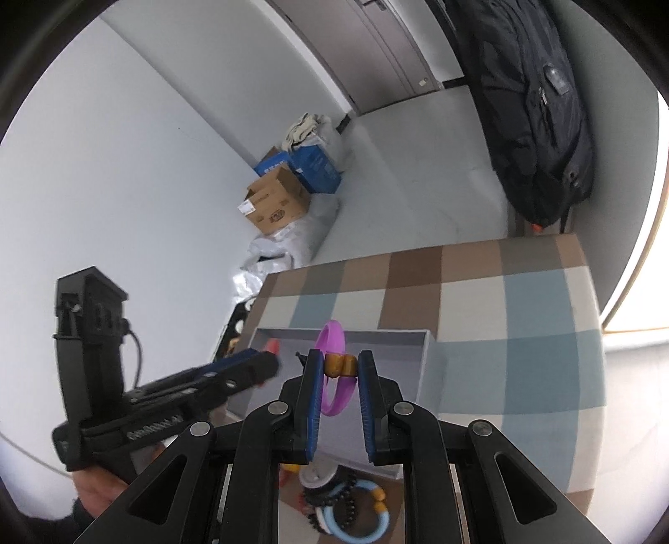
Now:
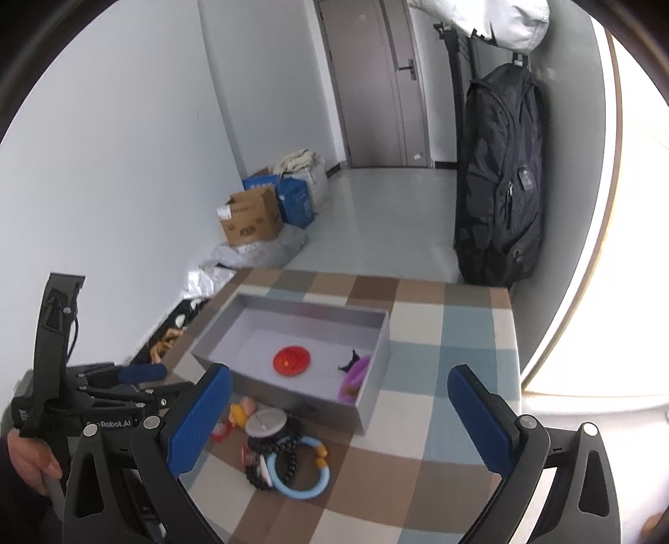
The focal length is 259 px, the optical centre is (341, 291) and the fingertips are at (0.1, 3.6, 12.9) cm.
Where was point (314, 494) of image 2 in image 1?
[373, 540]
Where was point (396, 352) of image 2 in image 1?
[452, 357]
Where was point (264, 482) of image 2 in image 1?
[324, 530]
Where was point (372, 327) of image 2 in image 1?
[414, 344]
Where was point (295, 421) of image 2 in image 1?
[347, 468]
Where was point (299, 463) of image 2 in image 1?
[357, 508]
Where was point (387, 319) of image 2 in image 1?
[429, 334]
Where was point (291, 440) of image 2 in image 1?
[347, 486]
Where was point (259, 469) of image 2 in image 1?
[317, 518]
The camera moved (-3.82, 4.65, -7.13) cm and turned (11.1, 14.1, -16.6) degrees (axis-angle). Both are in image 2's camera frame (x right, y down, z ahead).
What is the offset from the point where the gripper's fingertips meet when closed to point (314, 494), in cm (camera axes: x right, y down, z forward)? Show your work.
Match in image 1: (373, 540)
Lens distortion: too large to triangulate
Depth ≈ 15.5 cm
Right of the camera ≈ -2.1 cm
Down from the camera ≈ 15.9 cm
From the fingertips = (right, down, depth) - fingertips = (-2.1, 15.9, 15.5) - (0.1, 3.6, 12.9) = (-2.2, 12.3, 2.6) cm
Would the fingertips close on that exact spot? no
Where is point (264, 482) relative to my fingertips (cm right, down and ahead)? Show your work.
Match in image 1: (324, 530)
Lens distortion: too large to triangulate
Depth ≈ 16.5 cm
Right of the camera ≈ -6.4 cm
Down from the camera ≈ 16.0 cm
From the fingertips = (right, down, depth) - fingertips = (-6.4, 16.0, 16.5) - (0.1, 3.6, 12.9) = (-6.5, 12.4, 3.6) cm
Would the fingertips close on that exact spot? no
